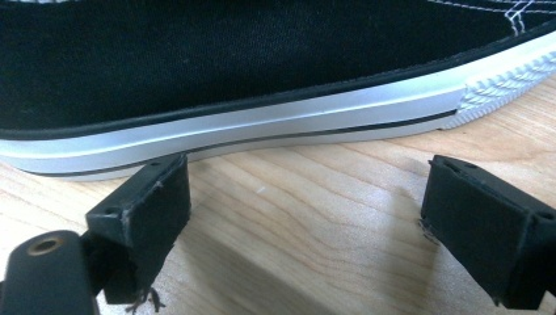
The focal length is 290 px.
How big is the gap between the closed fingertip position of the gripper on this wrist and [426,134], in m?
0.05

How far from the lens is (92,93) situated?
8.0 cm

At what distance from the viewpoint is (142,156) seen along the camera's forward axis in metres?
0.09

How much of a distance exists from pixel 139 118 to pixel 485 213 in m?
0.09

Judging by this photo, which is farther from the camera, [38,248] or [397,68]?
[397,68]

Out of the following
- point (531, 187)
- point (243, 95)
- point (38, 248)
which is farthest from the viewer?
point (531, 187)

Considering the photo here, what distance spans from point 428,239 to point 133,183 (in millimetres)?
93

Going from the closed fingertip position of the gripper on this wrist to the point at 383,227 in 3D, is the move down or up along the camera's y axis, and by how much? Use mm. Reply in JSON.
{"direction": "down", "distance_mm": 18}

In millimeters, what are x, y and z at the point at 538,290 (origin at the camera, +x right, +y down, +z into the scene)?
(56, 28, 61)

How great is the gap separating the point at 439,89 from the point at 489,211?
0.04 m

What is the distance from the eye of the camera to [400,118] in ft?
0.33

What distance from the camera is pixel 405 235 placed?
0.319ft

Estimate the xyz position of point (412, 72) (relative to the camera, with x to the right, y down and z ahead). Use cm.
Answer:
(4.1, -2.6, 8.7)

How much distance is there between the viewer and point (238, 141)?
0.334 feet

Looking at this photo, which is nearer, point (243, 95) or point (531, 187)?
point (243, 95)

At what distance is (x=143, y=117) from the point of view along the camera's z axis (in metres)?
0.08

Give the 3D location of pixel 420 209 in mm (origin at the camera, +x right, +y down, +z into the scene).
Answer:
(51, 19, 102)

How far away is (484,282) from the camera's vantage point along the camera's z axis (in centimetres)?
6.7

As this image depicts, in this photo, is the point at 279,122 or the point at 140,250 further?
the point at 279,122

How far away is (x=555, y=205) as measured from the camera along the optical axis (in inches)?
4.00

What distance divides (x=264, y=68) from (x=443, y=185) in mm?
60

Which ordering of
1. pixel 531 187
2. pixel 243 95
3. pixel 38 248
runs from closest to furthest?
pixel 38 248, pixel 243 95, pixel 531 187

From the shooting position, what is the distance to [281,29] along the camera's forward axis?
7.9cm

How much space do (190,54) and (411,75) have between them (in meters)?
0.07

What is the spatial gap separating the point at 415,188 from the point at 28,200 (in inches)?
5.64

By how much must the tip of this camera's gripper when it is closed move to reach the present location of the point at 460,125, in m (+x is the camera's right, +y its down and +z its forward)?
(0.067, -0.020, 0.005)

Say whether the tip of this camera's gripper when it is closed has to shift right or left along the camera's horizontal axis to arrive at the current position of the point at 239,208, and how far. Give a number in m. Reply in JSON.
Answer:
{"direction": "left", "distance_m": 0.022}
